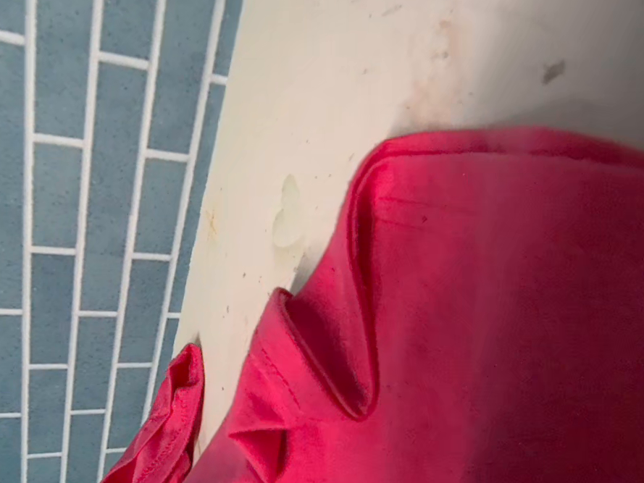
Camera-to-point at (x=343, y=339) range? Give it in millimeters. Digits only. 156
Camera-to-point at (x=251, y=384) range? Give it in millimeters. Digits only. 170
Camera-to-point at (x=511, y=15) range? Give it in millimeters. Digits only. 126
